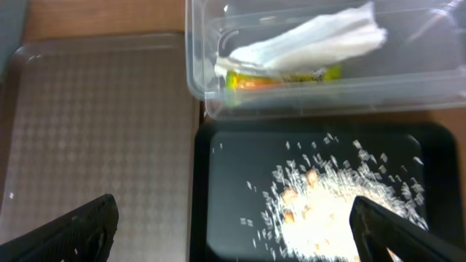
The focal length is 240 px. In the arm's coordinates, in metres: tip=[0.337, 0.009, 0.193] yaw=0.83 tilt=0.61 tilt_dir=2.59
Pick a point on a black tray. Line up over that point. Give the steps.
Black tray: at (235, 164)
Going straight down, the gripper lands at: (253, 186)
Offset right in the picture ≈ -0.021 m
Offset up in the picture ≈ 0.026 m
Picture right, in the arm's axes = (cos(yaw), sin(yaw)) = (cos(0.83), sin(0.83)) = (0.675, 0.738)
Picture up, in the arm's axes = (-sin(yaw), cos(yaw)) = (-0.738, 0.675)
Move = offset right × picture right + offset up × picture up = -0.021 × (0.675, 0.738) + 0.026 × (-0.738, 0.675) = (-0.033, 0.002) m
Target = tip + move = (0.337, 0.009) + (-0.033, 0.002) = (0.304, 0.011) m
Length of the move = √((-0.033)² + 0.002²) = 0.033 m
Lined up before moving (within 0.02 m)? 0.033 ≥ 0.02, so no
